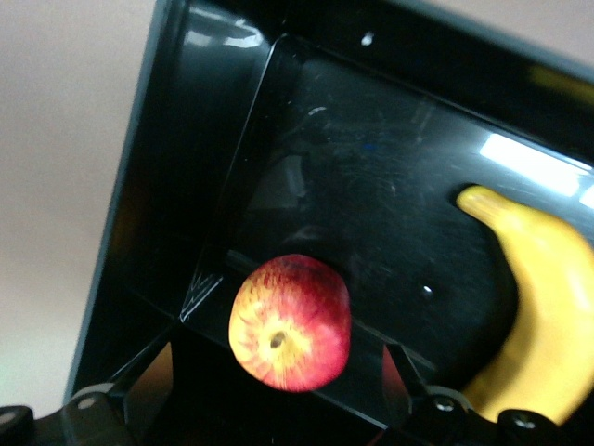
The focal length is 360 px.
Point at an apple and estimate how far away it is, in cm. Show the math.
Position in the image: (290, 322)
Edge pixels: (289, 255), (289, 391)
Size in the image = 391 − 255 = 136 px
True size ≈ 7.6 cm
Depth = focal length × true size / size in the image = 360 × 7.6 / 136 = 20.1 cm
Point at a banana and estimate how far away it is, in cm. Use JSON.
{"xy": [541, 372], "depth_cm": 18.9}
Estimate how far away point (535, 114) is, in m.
0.163
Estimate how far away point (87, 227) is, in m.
0.280
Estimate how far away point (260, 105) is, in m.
0.223
